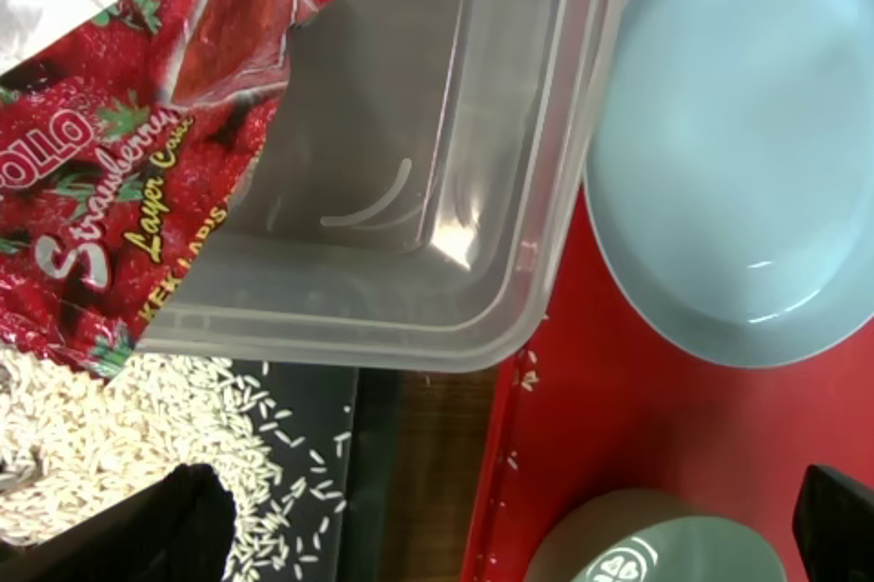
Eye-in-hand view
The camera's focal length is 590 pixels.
Determine whether the pale green bowl at (660, 568) is within 100mm of the end-effector fingertips.
Options: Yes | No
Answer: No
Lateral offset, tool tip to the light blue plate at (769, 140)?
Options: right 111mm | left 111mm
Answer: right 111mm
How far off is the red-and-white wrapper at (104, 160) from the hand's fingertips?
Options: 434mm | 209mm | 101mm | 49mm
Answer: 101mm
Robot, how far forward along the gripper's pointing direction is the light blue plate at (769, 140) from your fingertips?
Options: 127mm | 424mm | 190mm | 283mm
Answer: 190mm
